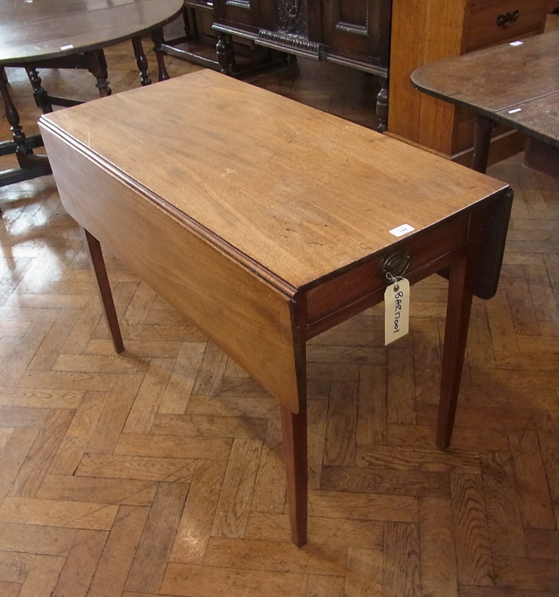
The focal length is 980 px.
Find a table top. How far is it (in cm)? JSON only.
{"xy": [269, 174], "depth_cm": 195.0}
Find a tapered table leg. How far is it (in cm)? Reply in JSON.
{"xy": [458, 329], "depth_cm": 205.1}
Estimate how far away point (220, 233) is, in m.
1.787
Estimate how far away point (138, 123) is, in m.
2.203
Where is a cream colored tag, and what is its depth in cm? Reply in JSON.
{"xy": [396, 310], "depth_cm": 183.2}
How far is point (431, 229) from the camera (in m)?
1.761
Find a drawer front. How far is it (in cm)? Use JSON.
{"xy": [373, 278], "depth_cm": 177.2}
